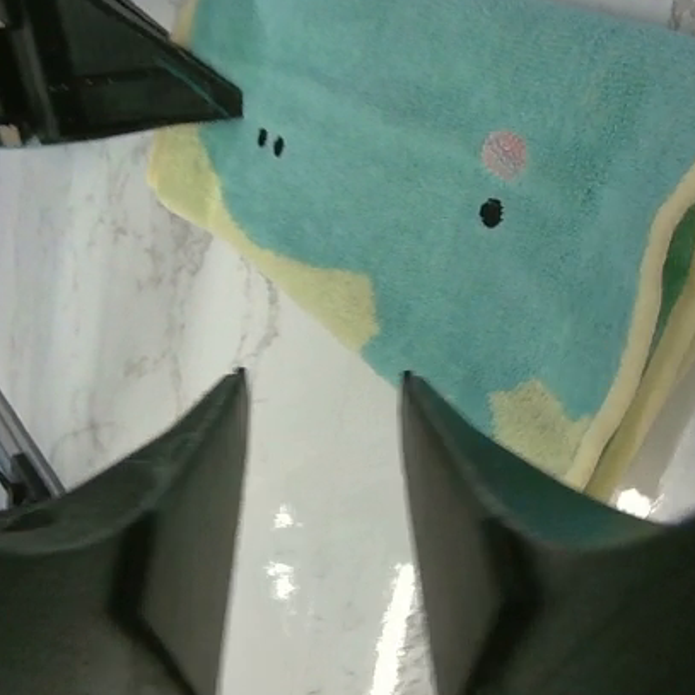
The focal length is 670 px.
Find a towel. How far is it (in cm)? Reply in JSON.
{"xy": [472, 245], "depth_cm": 20.8}
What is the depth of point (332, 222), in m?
0.26
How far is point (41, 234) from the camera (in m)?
0.58
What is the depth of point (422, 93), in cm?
22.1
